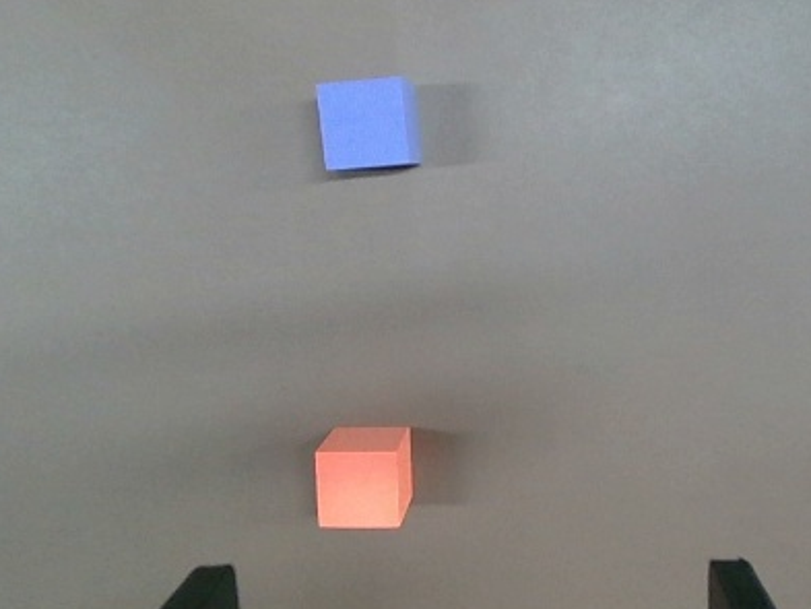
<question>Euclidean distance, fingertips → the blue block located at (368, 116)? (in centimetres)</question>
<answer>43.5 centimetres.</answer>
<question>Euclidean distance, fingertips → the orange block located at (364, 463)? (in centimetres)</question>
<answer>44.5 centimetres.</answer>
